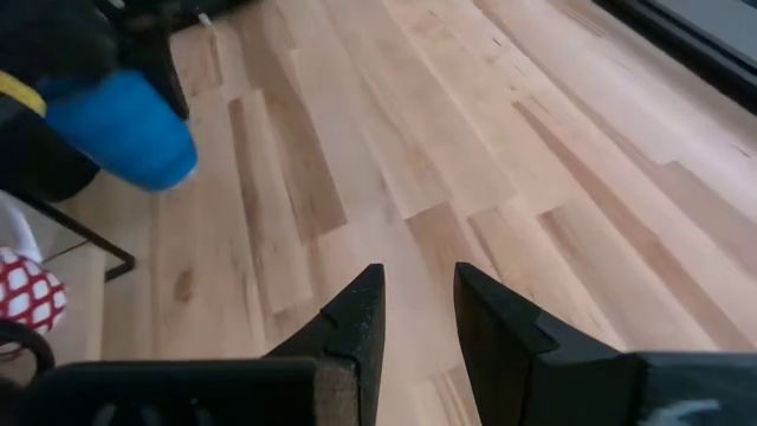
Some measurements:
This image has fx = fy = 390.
> For alignment with the white handle, what lateral step should the arm take? A rough figure will do. Write numbers in words.
two hundred seventy-nine millimetres left
> How far does the arm still need to advance before the fingertips are even with the white handle? A rough figure will do. Write numbers in words.
one hundred sixty-two millimetres
